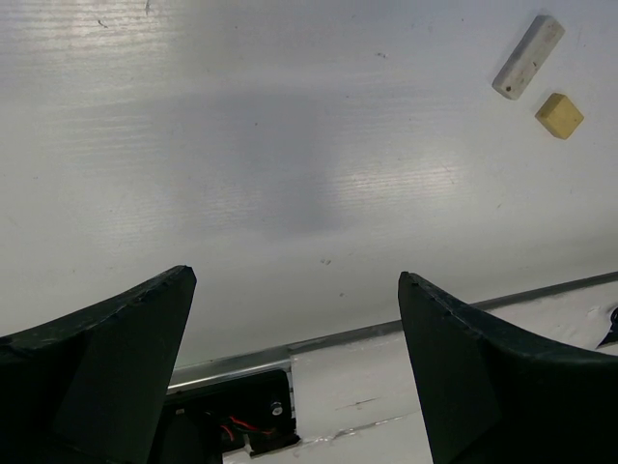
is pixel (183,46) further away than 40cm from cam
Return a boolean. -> false
